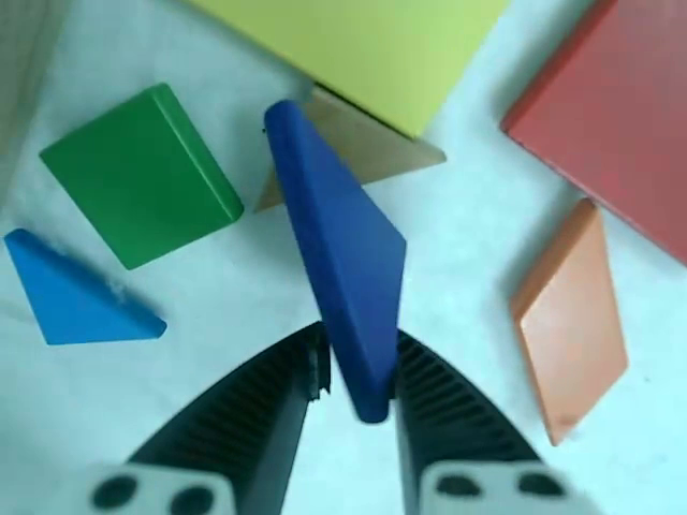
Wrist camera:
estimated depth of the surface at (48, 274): 130 mm
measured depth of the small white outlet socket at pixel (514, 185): not visible
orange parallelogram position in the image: (569, 315)
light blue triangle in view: 1
